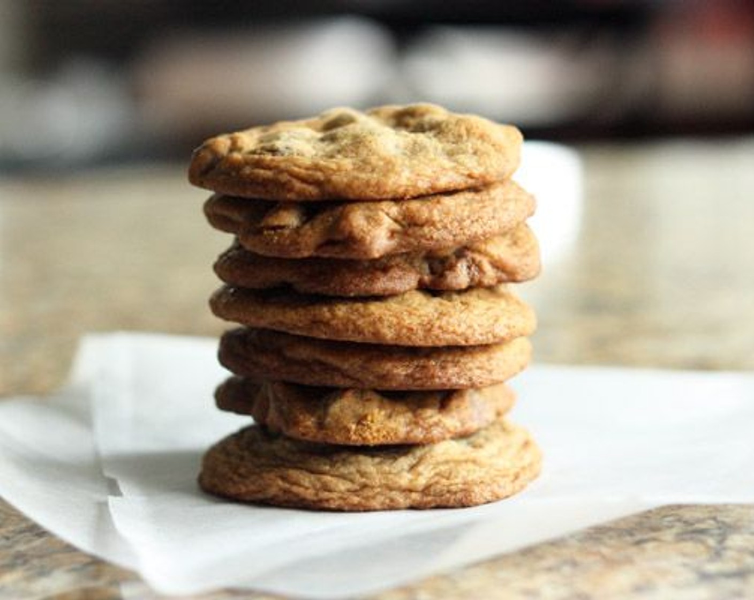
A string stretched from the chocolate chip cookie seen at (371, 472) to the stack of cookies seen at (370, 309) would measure 4 cm.
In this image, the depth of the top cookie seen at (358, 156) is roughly 48 cm.
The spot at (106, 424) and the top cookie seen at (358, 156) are 13 cm apart.
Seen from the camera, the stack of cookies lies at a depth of 48 cm.
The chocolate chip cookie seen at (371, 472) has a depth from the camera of 49 cm.
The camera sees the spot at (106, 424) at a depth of 57 cm.
